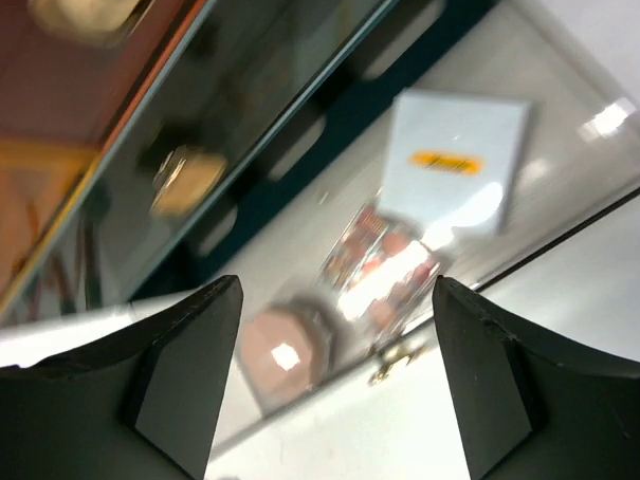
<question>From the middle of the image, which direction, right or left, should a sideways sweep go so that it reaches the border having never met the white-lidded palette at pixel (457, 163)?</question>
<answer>left</answer>
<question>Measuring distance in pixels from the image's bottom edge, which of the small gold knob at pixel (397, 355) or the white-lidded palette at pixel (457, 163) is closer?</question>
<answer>the small gold knob</answer>
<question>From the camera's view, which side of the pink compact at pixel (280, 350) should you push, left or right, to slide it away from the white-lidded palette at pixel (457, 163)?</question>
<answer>right</answer>
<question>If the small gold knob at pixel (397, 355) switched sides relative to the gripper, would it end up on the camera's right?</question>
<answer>no</answer>
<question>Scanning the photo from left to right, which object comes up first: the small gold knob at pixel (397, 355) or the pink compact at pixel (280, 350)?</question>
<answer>the pink compact</answer>
